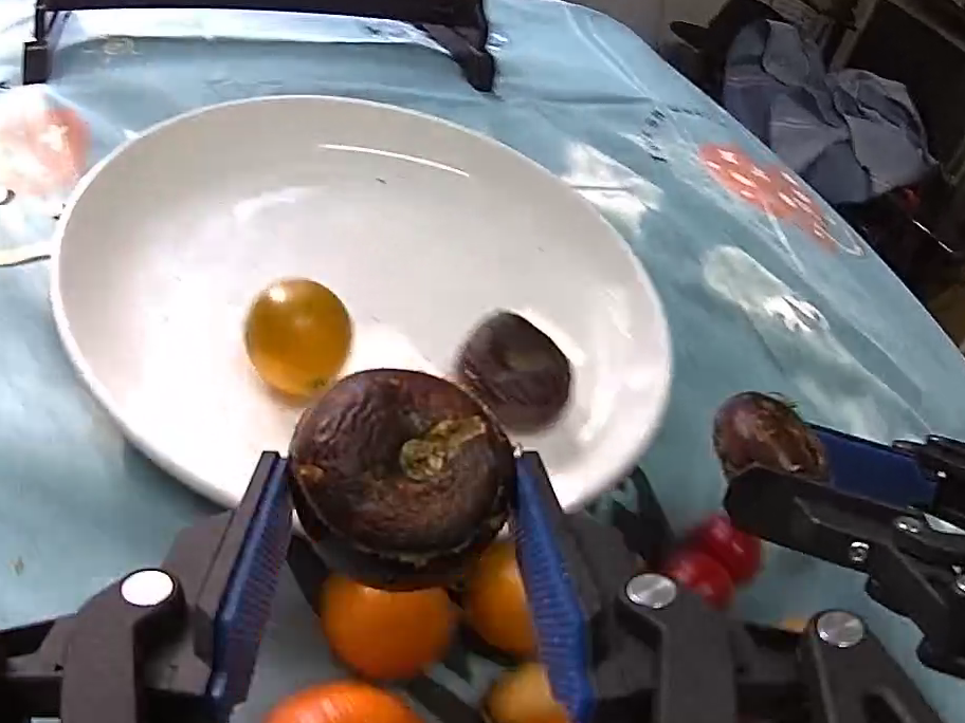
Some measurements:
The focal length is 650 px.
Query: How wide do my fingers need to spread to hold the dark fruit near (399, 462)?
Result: 3.9 centimetres
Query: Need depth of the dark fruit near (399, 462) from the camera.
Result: 11.0 centimetres
